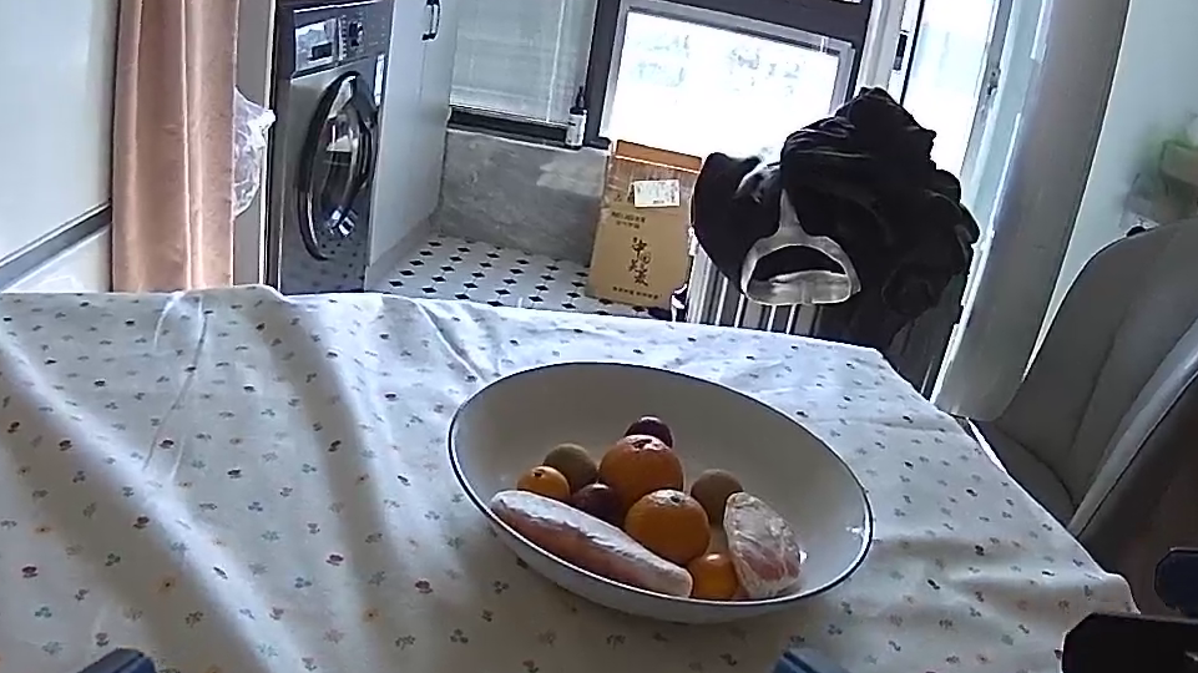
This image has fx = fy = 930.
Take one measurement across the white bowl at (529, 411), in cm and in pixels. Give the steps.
Real size ≈ 20.2 cm
Edge pixels: (449, 434), (865, 555)
Size in the image = √((865 − 449)² + (555 − 434)²) = 433 px
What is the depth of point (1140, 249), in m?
1.075
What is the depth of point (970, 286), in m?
1.348
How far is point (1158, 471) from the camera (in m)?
0.872
